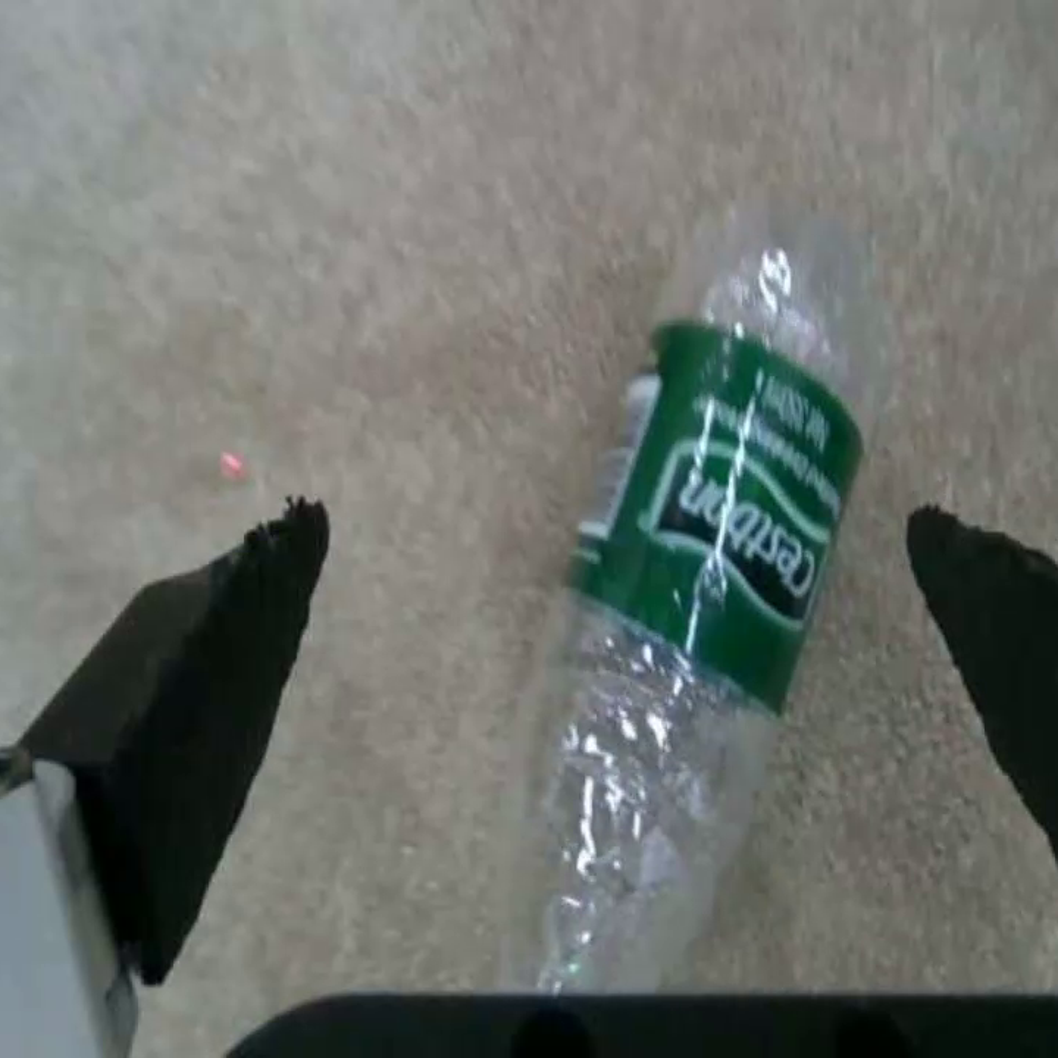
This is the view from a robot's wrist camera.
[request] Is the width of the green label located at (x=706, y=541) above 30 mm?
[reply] yep
